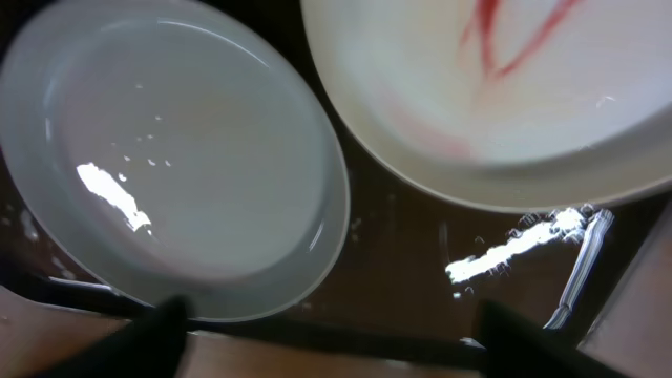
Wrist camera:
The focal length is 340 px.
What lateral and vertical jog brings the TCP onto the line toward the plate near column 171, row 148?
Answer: The offset is 9.2 centimeters left and 1.1 centimeters up.
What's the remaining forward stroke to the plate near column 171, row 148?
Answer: 11.2 centimeters in the pointing direction.
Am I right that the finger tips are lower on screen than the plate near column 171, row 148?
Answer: Yes.
